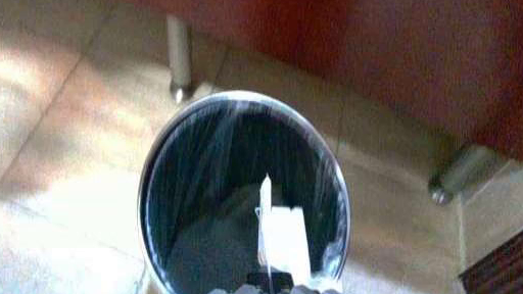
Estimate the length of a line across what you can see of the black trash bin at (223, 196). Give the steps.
True size ~ 22.7 cm
Edges: (139, 214), (341, 173)
Size in pixels = sqrt((341 - 139)**2 + (214 - 173)**2) = 206 px
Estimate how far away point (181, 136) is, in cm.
40.2
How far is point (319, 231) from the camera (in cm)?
40.3
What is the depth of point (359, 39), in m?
0.495
